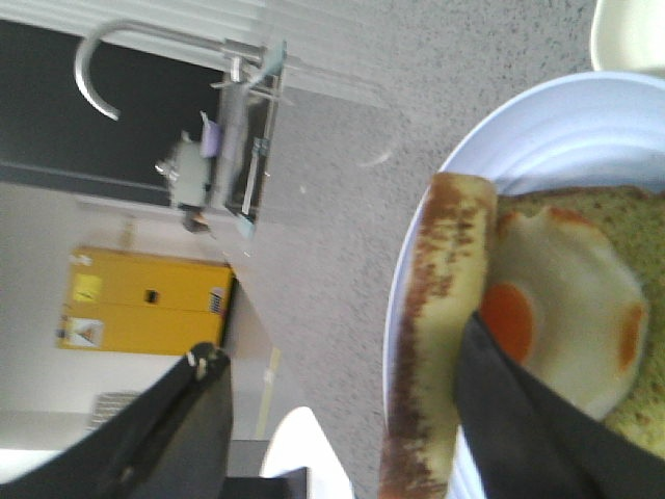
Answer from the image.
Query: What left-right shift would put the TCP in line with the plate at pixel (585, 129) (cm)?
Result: right 9.8 cm
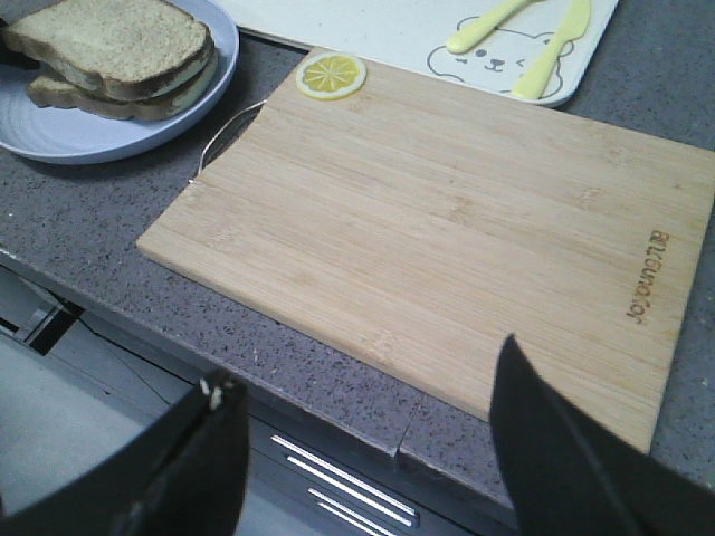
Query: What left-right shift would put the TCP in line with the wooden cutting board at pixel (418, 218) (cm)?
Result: right 3.8 cm
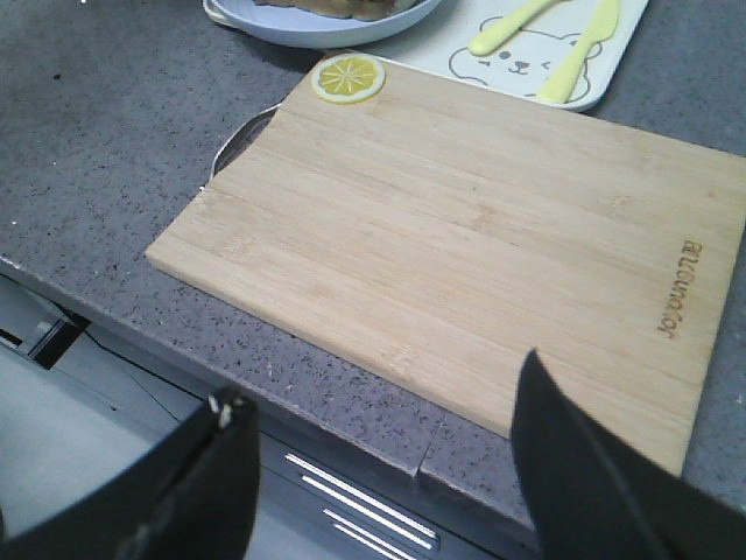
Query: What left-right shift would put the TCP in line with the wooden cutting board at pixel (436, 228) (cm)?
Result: right 3.8 cm
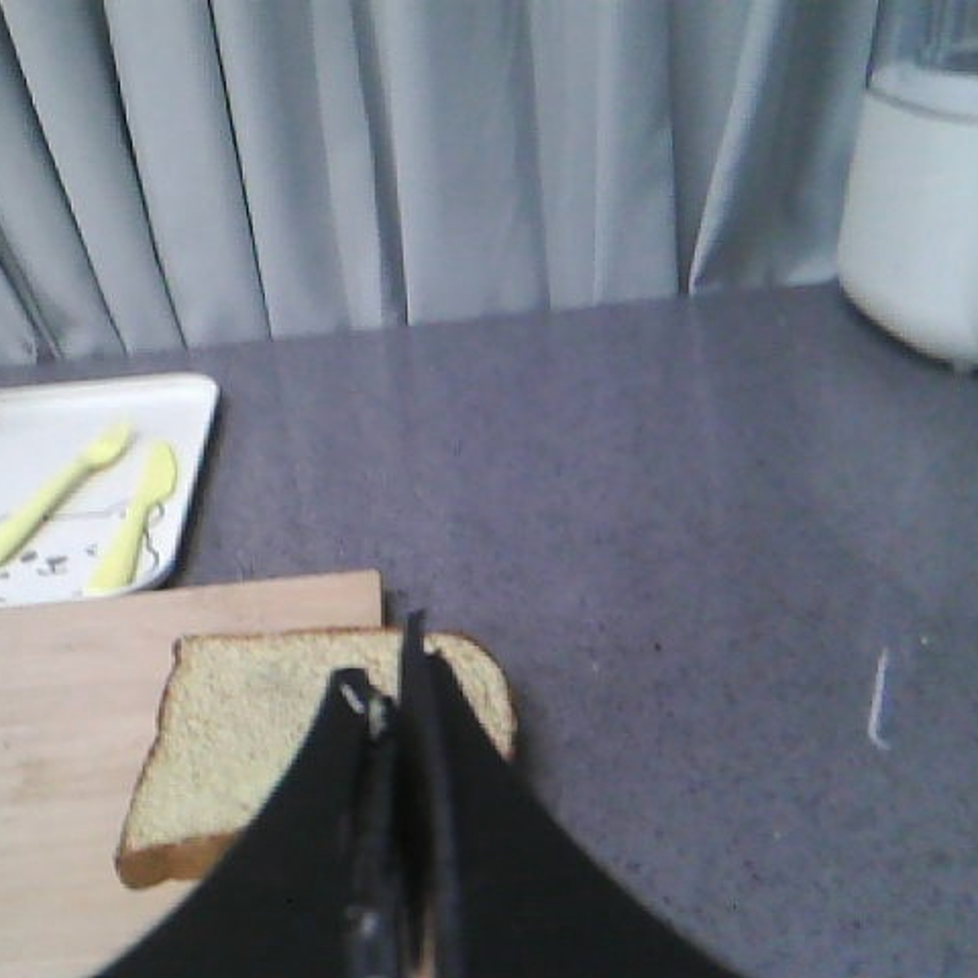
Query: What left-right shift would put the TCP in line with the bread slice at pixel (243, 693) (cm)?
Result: left 5.8 cm
